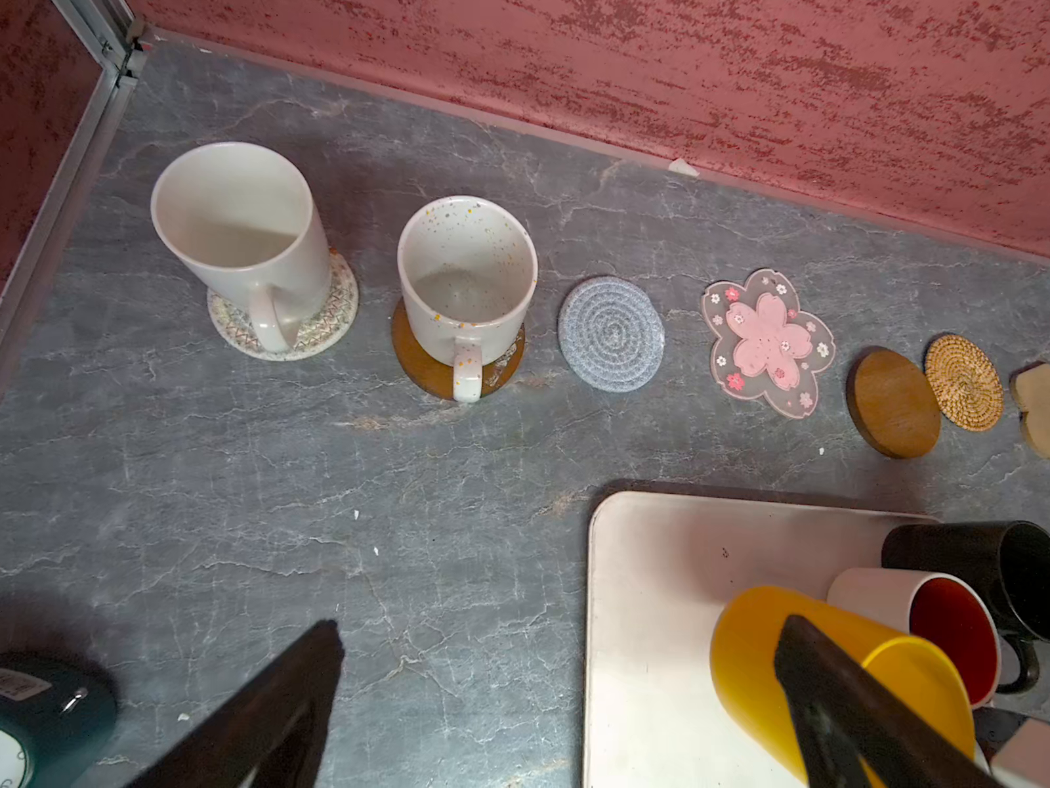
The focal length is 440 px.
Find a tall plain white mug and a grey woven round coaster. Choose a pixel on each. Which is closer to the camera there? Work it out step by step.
Tall plain white mug: pixel (237, 222), depth ≈ 30.8 cm
Grey woven round coaster: pixel (609, 321), depth ≈ 41.7 cm
Comparison: 30.8 < 41.7
Closer to the camera: tall plain white mug
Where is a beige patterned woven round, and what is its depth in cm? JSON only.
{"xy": [959, 370], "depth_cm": 51.0}
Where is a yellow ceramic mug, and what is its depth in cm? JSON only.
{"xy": [745, 671], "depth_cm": 23.9}
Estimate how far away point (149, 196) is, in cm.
35.3
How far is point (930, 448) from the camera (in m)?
0.462
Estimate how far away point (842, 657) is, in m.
0.080
